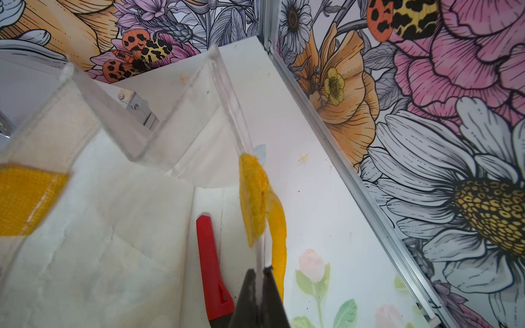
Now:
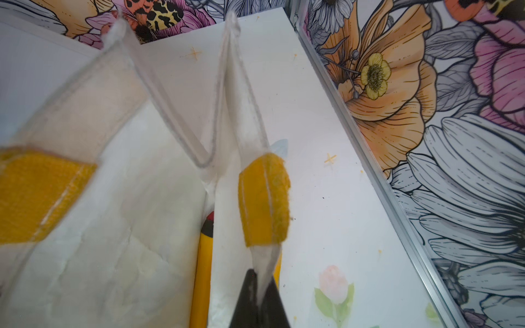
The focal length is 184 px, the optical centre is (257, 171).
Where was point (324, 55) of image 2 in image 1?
[295, 72]
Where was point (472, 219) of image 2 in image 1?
[421, 197]
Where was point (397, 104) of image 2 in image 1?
[353, 108]
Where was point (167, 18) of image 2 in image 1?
[159, 52]
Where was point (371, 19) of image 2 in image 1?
[324, 42]
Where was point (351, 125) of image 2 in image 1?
[323, 129]
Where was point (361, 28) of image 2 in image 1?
[318, 49]
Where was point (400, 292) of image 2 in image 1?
[371, 267]
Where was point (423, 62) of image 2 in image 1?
[364, 73]
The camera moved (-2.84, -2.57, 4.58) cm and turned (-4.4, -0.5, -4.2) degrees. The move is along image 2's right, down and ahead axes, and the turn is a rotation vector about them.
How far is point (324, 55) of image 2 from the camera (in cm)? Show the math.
Match in image 1: (295, 72)
Lens distortion: small, but non-square pixels can throw off triangulation
Depth by eye ≈ 42.5 cm
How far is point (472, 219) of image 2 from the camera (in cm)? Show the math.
Match in image 1: (421, 197)
Lens distortion: small
Corrected for the turn = (421, 197) rotated by (4.4, 0.5, 4.2) degrees = (420, 195)
Parallax in x = 420 - 472 = -52 px
Pixels from centre = 420 - 257 = 163 px
Depth = (focal length · move right - pixels from centre · move ahead) / parallax = (184 · (-2.84) - 163 · 4.58) / (-52) = (-522.56 - 746.54) / (-52) = -1269.1 / (-52) = 24.4 cm
